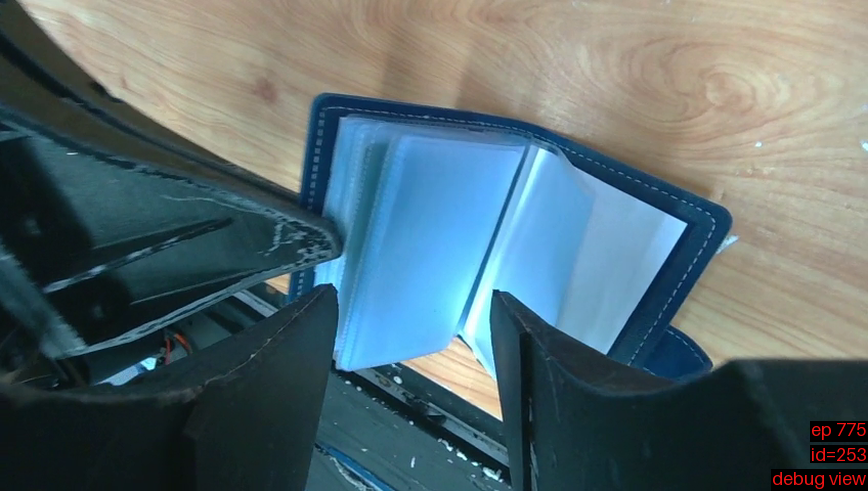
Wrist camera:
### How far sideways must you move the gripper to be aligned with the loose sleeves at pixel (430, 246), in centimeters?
Right by 0.6 cm.

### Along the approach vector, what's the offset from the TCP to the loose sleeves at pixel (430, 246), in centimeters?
1.0 cm.

